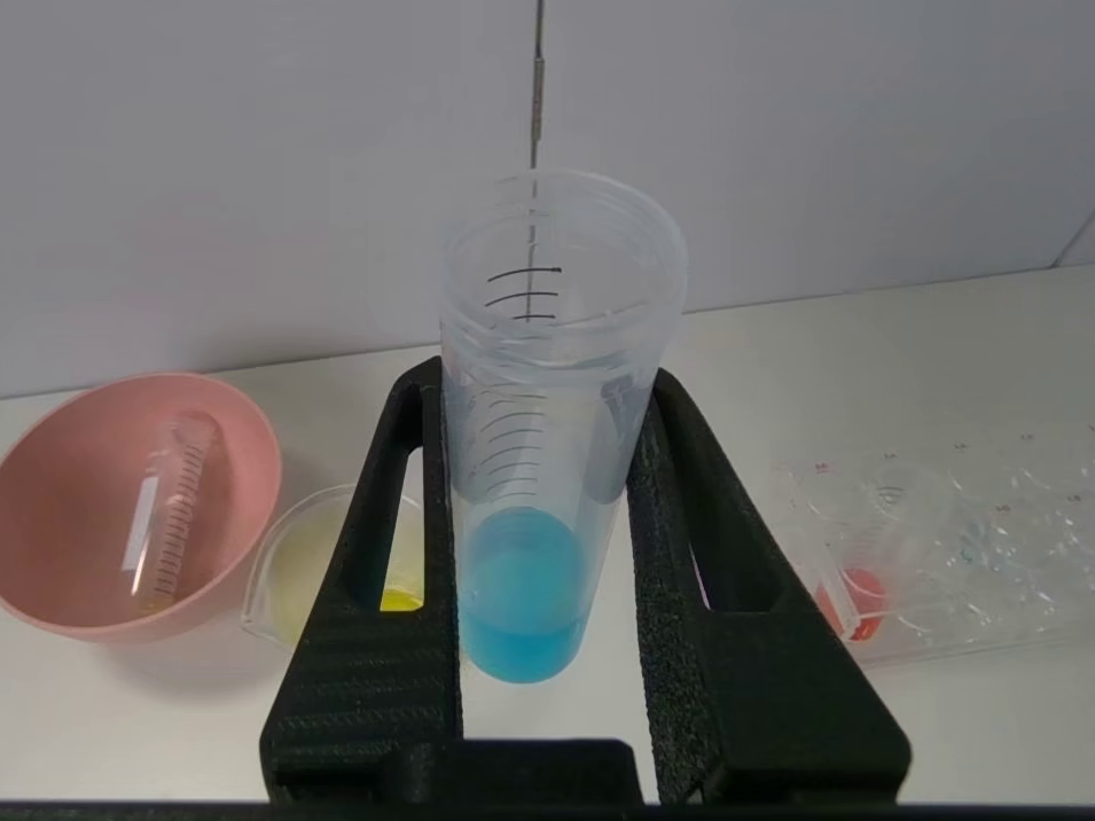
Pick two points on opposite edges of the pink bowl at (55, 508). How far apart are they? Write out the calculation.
Actual span ≈ 13.3 cm
Edges: (6, 457), (251, 550)
Apparent span = √((251 − 6)² + (550 − 457)²) = 262 px
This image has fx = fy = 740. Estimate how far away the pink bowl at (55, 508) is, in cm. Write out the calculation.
Depth = focal length × actual span / apparent span = 740 × 13.3 / 262 = 37.6 cm
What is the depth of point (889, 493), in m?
0.432
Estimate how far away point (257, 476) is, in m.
0.409
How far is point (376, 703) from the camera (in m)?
0.070
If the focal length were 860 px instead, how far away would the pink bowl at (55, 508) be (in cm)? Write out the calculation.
Depth = focal length × actual span / apparent span = 860 × 13.3 / 262 = 43.7 cm
